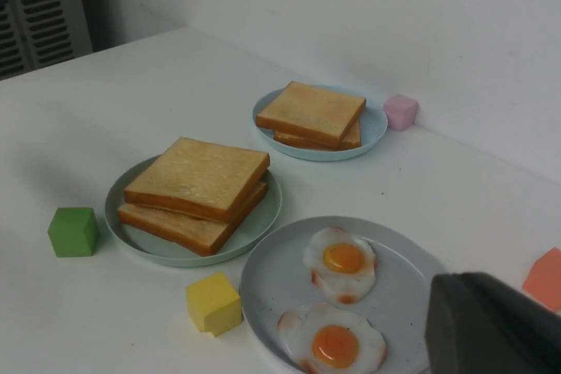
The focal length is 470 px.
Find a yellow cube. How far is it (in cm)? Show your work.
Location: (214, 303)
Opposite edges: (201, 280), (227, 331)
Span in the image = sqrt((227 - 201)^2 + (331 - 280)^2) = 57 px
Physical span ≈ 4.7 cm
Depth = focal length * physical span / span in the image = 470 * 4.7 / 57 = 38.8 cm
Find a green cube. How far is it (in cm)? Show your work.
Location: (73, 230)
Opposite edges: (47, 232), (99, 232)
Span in the image = 99 - 47 = 52 px
Physical span ≈ 4.9 cm
Depth = focal length * physical span / span in the image = 470 * 4.9 / 52 = 44.3 cm
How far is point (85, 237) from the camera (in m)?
0.448
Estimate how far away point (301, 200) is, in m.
0.535
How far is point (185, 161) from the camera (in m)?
0.517
